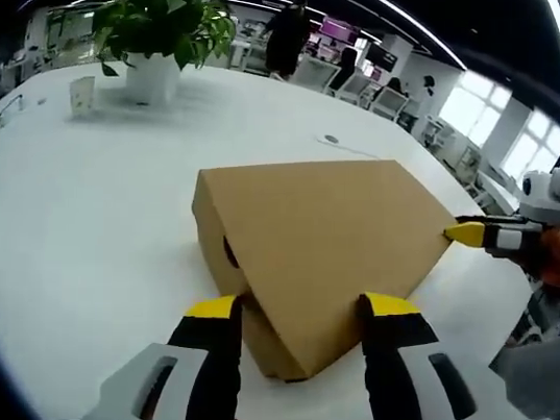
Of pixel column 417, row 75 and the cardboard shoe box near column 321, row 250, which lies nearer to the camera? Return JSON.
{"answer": "cardboard shoe box near column 321, row 250"}
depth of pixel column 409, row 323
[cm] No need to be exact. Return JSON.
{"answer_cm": 8}
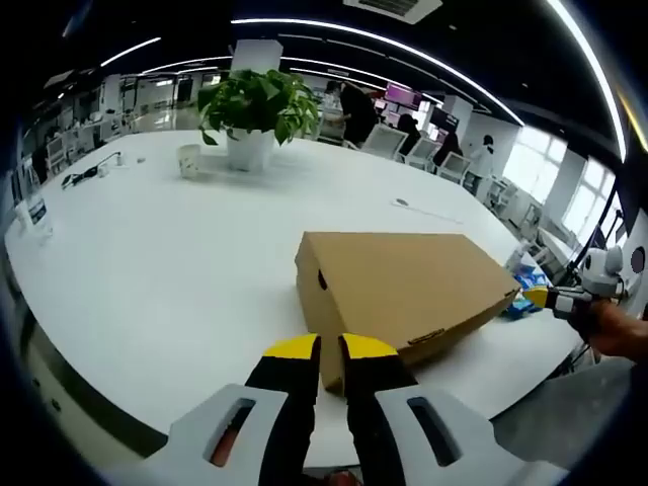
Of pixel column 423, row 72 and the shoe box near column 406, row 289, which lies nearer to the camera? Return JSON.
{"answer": "shoe box near column 406, row 289"}
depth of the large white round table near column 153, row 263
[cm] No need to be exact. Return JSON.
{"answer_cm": 24}
